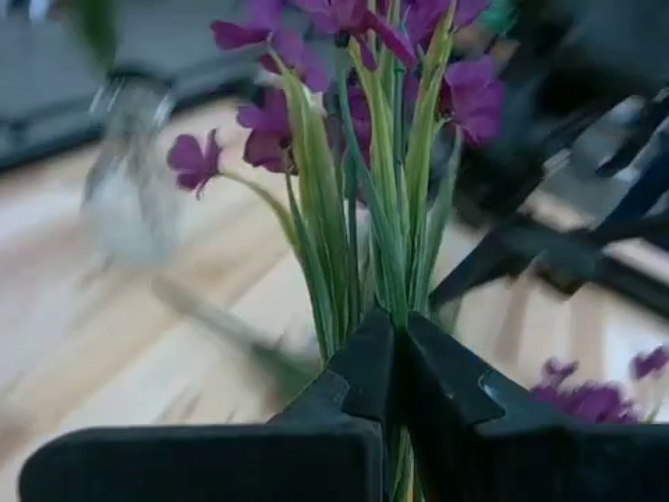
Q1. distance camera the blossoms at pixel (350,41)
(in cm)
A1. roughly 11.7 cm

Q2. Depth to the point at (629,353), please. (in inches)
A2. roughly 18.8 in

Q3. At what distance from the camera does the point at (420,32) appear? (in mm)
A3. roughly 118 mm

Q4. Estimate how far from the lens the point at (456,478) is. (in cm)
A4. roughly 6.3 cm

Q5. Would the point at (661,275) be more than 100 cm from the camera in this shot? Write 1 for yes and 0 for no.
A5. 0

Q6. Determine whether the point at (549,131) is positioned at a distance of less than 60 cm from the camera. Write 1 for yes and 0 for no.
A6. 1

